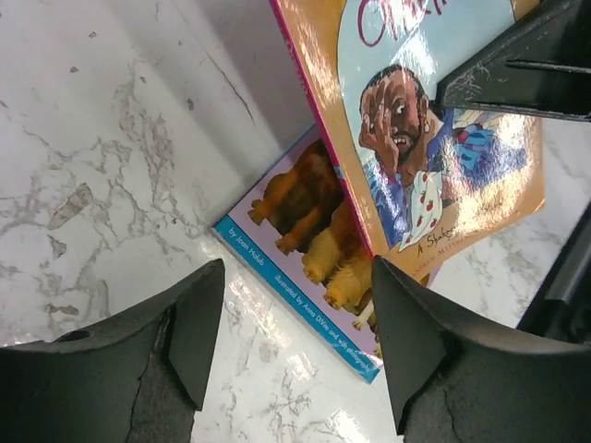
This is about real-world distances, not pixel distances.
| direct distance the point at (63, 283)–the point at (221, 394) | 102 millimetres |
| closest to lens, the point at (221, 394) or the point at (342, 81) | The point at (342, 81) |
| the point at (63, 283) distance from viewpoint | 173 millimetres |
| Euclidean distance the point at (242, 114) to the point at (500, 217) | 174 millimetres |
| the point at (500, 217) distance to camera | 224 millimetres |
